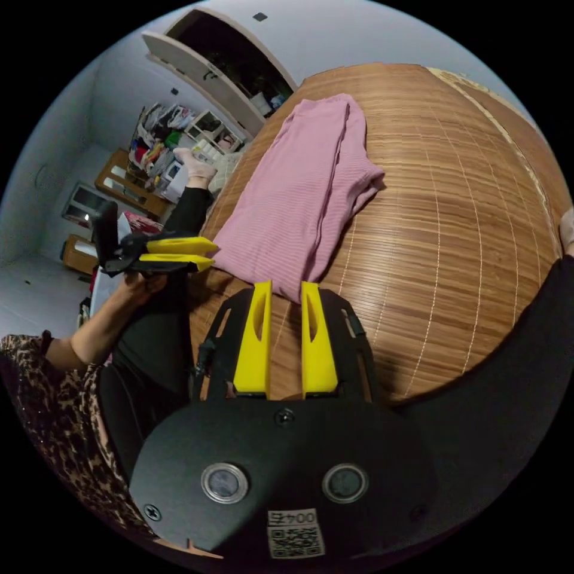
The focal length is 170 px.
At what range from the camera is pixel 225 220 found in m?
0.440

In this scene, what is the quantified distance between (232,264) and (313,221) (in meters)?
0.185

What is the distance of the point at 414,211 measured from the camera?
20.4 cm

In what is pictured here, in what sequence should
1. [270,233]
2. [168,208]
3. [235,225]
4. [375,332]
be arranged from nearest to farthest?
[375,332] < [270,233] < [235,225] < [168,208]

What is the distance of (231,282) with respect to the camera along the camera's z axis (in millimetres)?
364

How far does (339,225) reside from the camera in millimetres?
234

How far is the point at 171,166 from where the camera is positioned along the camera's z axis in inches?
70.22

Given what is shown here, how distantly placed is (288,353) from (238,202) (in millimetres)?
379

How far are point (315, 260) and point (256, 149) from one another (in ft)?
1.864

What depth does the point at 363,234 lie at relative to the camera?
0.245 m

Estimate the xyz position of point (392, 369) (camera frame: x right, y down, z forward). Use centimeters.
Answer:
(14.0, 10.4, 18.6)

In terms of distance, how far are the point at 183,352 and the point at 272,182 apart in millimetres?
487

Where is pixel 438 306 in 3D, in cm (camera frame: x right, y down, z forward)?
(20.1, 2.0, 17.0)

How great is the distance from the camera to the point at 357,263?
0.241 meters

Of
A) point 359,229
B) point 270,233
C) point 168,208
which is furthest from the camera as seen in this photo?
point 168,208

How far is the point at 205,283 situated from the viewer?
419 millimetres

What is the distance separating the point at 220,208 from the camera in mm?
476

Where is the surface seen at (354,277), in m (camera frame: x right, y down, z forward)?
(0.098, -0.021, 0.239)

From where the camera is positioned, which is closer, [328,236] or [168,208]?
[328,236]

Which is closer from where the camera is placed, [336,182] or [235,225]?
[336,182]

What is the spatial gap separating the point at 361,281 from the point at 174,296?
1.562ft

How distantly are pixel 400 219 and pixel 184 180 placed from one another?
3.036 m
